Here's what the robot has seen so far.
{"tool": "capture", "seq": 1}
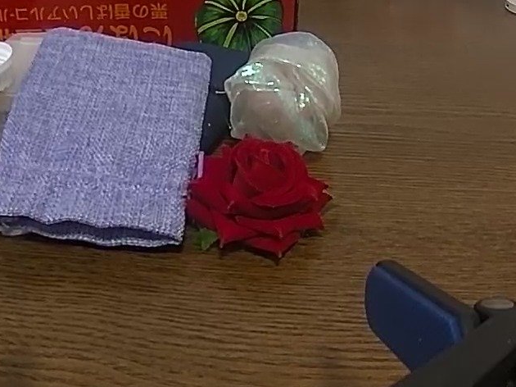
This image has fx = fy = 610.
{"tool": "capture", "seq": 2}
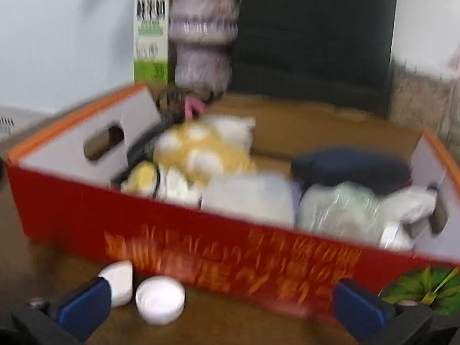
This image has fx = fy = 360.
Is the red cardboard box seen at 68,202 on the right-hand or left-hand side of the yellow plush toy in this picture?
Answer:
left
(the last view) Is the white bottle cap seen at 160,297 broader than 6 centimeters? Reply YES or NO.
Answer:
NO
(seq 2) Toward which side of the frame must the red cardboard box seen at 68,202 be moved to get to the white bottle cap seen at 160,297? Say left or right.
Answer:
right
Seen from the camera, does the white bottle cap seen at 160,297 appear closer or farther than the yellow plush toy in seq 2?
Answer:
closer
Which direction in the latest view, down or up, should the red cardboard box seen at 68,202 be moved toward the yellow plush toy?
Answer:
up
